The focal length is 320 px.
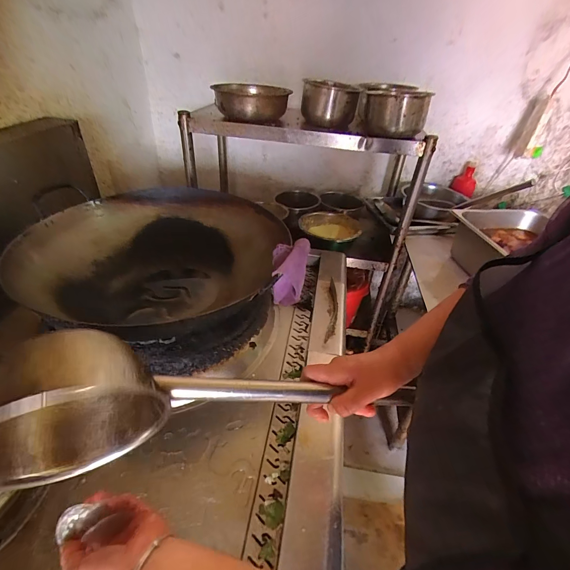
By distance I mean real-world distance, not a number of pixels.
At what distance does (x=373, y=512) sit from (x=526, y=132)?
145.3 centimetres

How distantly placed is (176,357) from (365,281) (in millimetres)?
846

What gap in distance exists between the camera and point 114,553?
312 mm

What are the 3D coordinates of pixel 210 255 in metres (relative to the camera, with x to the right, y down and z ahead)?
(-0.196, -0.077, 0.829)

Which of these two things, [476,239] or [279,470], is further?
[476,239]

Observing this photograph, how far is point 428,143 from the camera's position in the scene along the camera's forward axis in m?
0.913

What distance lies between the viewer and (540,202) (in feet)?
4.335

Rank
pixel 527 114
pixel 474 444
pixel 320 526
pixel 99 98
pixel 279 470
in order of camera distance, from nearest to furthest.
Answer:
pixel 474 444, pixel 320 526, pixel 279 470, pixel 99 98, pixel 527 114

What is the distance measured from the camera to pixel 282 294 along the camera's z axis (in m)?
0.560

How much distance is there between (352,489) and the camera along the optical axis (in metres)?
1.163

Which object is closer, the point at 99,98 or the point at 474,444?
the point at 474,444

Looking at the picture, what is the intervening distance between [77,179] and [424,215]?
112.9cm

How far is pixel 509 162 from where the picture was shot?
126.0cm

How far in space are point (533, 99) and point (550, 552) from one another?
1.486m

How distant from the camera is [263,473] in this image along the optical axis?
0.516m

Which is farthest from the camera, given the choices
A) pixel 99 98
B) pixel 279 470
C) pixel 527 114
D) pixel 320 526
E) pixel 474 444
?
pixel 527 114

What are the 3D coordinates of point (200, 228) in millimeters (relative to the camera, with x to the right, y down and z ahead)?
(-226, -153, 851)

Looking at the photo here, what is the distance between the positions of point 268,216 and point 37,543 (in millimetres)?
703

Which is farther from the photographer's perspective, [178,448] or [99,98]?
[99,98]

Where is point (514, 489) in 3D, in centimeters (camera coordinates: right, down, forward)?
(11.1, 9.9, 15.4)

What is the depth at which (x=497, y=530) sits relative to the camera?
0.150 metres

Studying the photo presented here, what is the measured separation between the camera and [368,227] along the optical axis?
1.355 m

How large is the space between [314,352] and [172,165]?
3.961 ft
